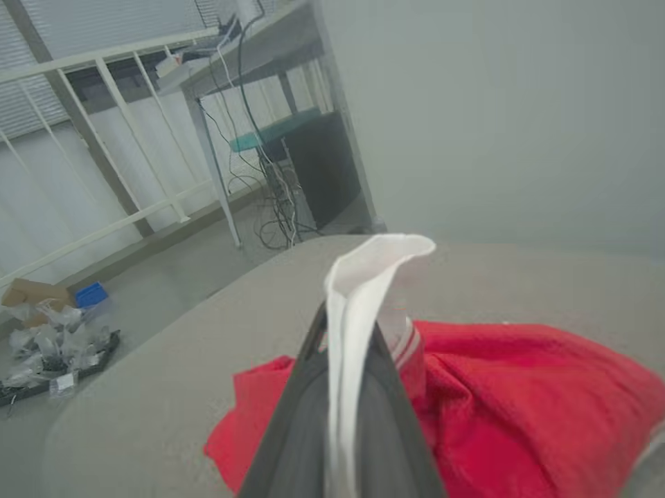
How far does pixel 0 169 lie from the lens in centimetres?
163.0

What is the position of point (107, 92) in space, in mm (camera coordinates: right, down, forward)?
(-1191, -829, 1863)

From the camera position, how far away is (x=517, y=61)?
1.768ft

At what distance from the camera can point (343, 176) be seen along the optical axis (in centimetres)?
184.8

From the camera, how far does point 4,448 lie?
0.801 metres

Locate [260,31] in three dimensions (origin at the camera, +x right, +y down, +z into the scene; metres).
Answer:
(-0.180, -0.545, 0.895)

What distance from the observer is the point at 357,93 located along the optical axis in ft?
2.574

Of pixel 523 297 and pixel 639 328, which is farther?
pixel 523 297

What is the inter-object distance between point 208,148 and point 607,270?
4.965 ft

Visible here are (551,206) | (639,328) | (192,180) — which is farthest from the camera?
(192,180)

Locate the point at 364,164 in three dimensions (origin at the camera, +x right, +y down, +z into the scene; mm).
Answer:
(78, -212, 878)

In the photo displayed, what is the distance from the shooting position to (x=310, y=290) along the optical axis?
16.55 inches

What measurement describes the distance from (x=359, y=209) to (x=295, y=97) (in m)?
0.654

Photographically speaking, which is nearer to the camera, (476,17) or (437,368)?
(437,368)

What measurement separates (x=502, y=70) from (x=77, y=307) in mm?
1806

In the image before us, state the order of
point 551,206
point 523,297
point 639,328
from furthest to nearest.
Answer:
point 551,206
point 523,297
point 639,328

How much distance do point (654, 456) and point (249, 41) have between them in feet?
3.623

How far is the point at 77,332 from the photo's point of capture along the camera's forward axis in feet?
3.857

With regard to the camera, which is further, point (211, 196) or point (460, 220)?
point (211, 196)

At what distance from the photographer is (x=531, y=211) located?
630 mm

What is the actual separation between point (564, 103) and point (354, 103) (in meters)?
0.430

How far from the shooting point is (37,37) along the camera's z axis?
5.439 ft

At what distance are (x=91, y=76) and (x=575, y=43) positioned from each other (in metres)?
2.150
